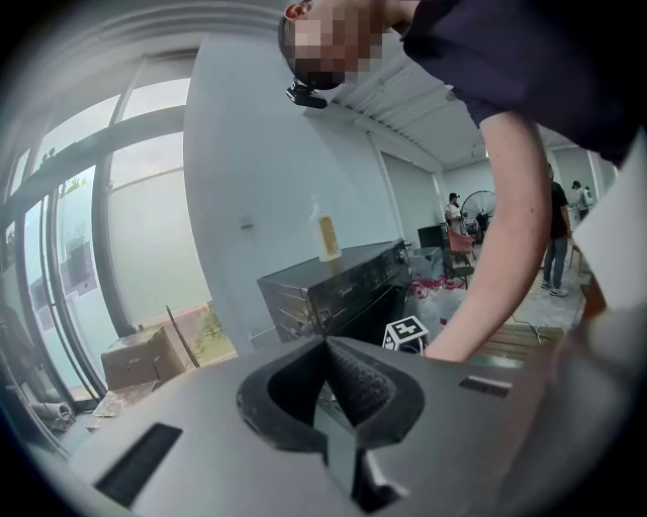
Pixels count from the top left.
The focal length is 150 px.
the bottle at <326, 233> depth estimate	68.9 cm
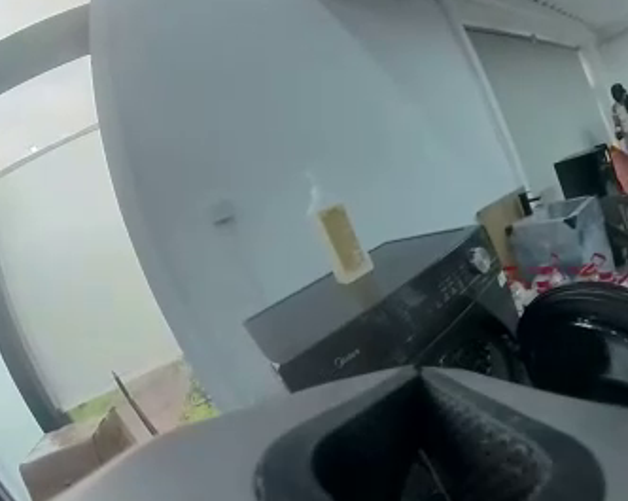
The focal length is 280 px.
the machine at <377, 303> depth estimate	52.5 cm
